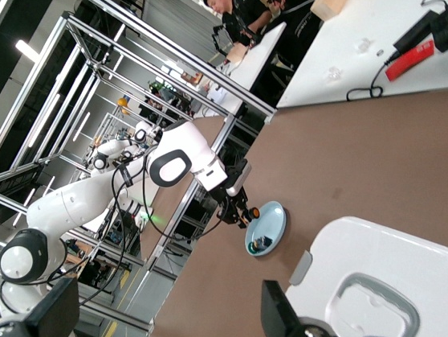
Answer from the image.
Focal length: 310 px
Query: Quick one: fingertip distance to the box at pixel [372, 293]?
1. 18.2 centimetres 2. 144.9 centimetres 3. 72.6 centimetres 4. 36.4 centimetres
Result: 4
